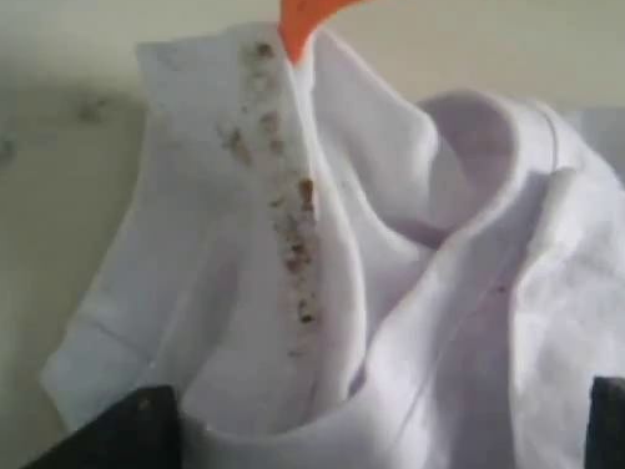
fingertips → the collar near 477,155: 6.9 centimetres
